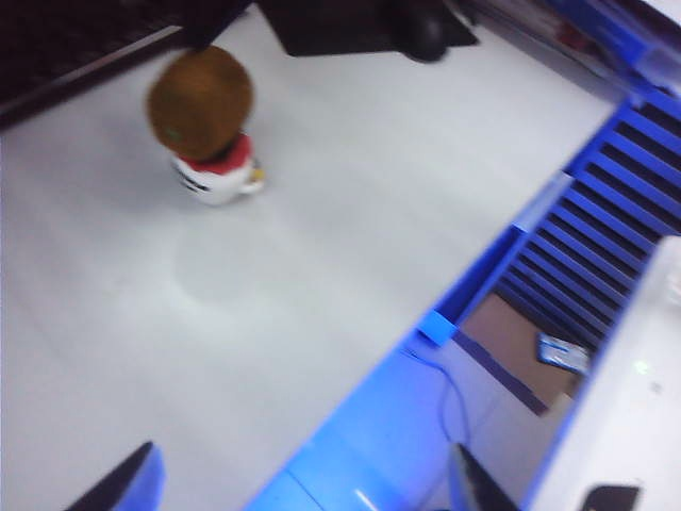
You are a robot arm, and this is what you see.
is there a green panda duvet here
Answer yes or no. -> no
Which would the camera see as farther away: the spot at pixel column 631, row 396 or the spot at pixel column 468, row 323? -> The farther one is the spot at pixel column 468, row 323.
I need to know which of the spot at pixel column 430, row 322 and the spot at pixel column 19, row 327 is farther from the camera. -> The spot at pixel column 430, row 322 is the farther one.
Locate a kiwi with one point. Don't guess: give 'skip' if it isn't shown. -> column 200, row 101
